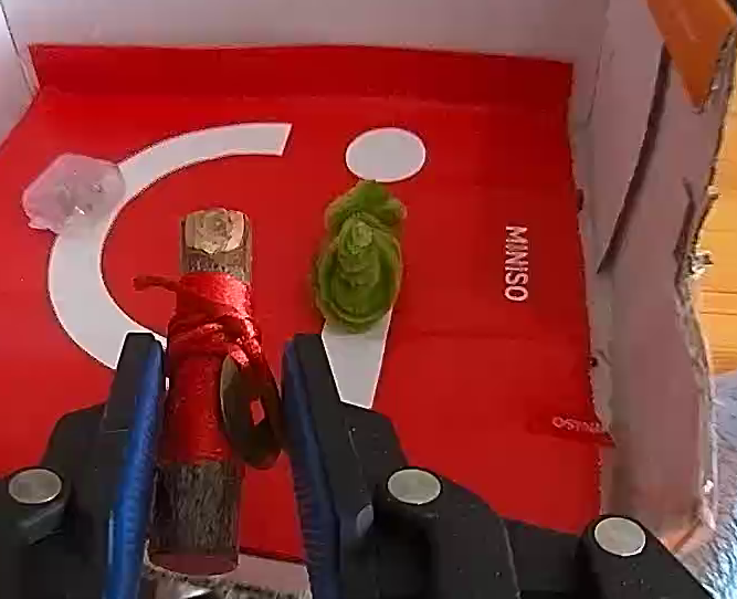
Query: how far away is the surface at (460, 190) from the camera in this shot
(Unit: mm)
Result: 257 mm
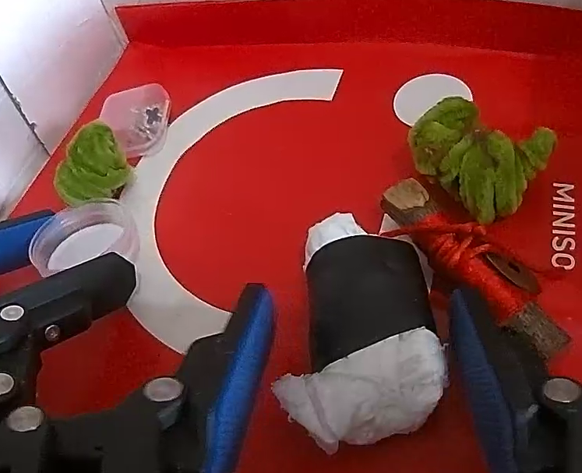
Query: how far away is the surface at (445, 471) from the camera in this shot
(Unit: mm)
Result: 106 mm
